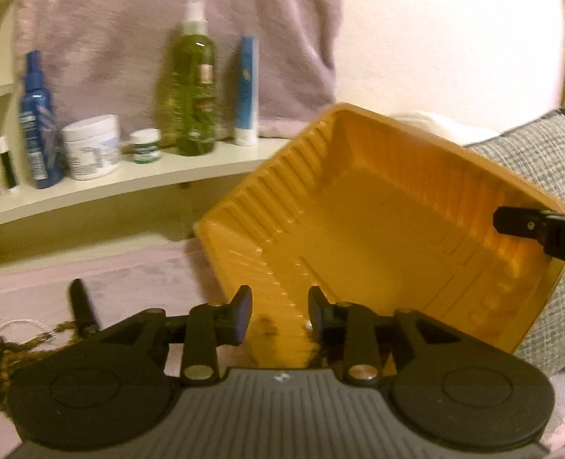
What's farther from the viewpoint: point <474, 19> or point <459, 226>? point <474, 19>
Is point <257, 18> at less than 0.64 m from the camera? Yes.
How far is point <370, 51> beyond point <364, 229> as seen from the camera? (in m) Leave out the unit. 0.142
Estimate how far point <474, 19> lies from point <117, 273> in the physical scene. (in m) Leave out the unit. 0.907
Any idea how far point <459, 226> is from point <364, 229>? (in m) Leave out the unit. 0.088
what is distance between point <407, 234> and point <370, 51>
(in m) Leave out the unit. 0.356
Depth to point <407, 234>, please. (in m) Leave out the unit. 0.226
